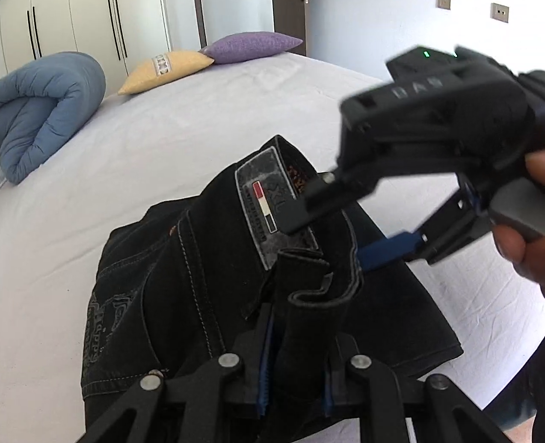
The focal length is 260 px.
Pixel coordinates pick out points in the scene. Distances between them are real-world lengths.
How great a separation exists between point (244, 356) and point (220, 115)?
1.944ft

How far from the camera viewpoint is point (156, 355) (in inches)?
6.63

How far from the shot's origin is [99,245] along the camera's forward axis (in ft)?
1.006

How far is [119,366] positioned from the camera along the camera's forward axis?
0.160m

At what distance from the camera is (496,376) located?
135 millimetres

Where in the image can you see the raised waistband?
(315, 297)

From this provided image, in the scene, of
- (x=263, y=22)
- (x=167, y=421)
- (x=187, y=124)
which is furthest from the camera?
(x=263, y=22)

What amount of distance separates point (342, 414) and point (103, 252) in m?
0.325

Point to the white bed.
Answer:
[58, 225]

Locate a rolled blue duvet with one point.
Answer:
[33,109]

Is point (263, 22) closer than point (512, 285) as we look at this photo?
No

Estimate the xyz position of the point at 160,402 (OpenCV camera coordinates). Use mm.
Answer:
(-33, 49, 55)

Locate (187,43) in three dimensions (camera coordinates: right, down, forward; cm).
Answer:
(-104.7, -210.9, 244.2)

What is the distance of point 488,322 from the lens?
0.577ft

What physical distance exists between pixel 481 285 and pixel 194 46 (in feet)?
11.189

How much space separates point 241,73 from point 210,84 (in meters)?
0.146

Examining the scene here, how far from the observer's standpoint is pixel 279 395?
8.0 centimetres

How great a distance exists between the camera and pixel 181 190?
365mm

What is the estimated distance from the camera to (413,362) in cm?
14.6
